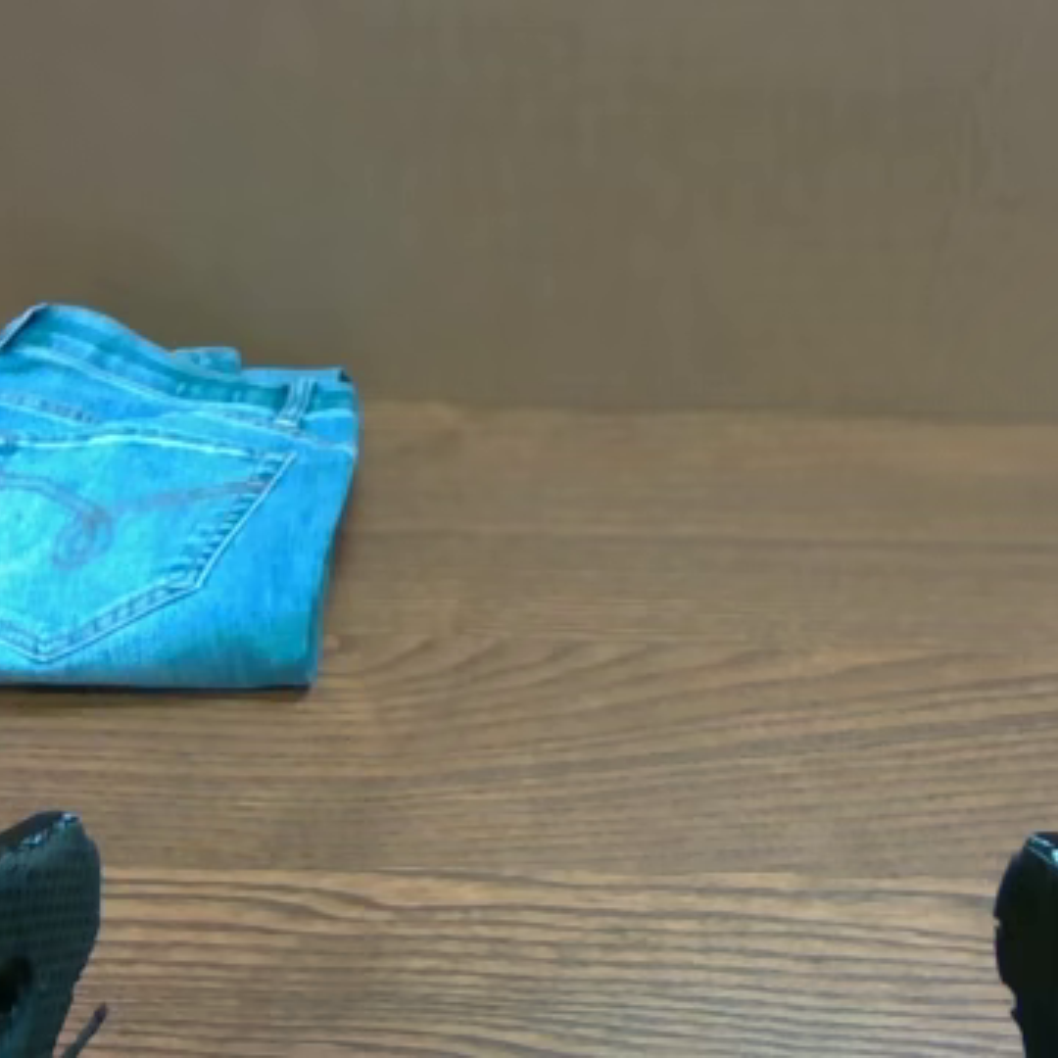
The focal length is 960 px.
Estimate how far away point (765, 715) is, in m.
0.369
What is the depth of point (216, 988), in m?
0.264
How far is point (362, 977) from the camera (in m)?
0.268
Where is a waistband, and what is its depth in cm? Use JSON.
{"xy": [86, 336], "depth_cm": 52.7}
